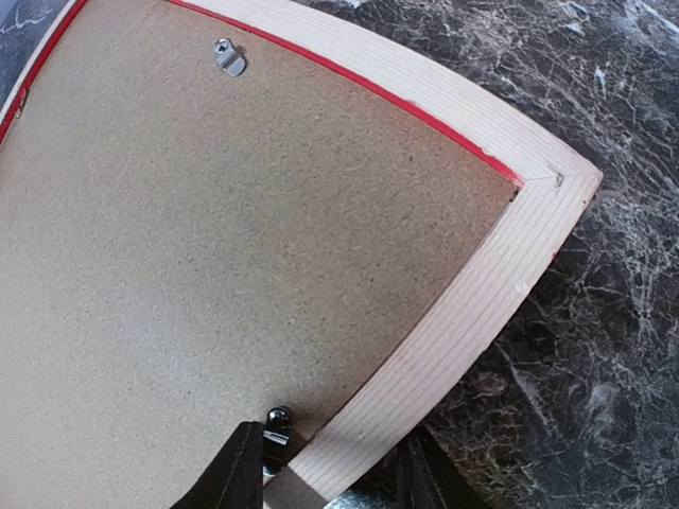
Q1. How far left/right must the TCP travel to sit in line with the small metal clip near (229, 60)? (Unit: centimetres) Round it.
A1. 4 centimetres left

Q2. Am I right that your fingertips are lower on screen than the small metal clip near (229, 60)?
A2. yes

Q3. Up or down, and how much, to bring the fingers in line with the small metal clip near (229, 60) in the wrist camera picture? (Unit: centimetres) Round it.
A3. 10 centimetres up

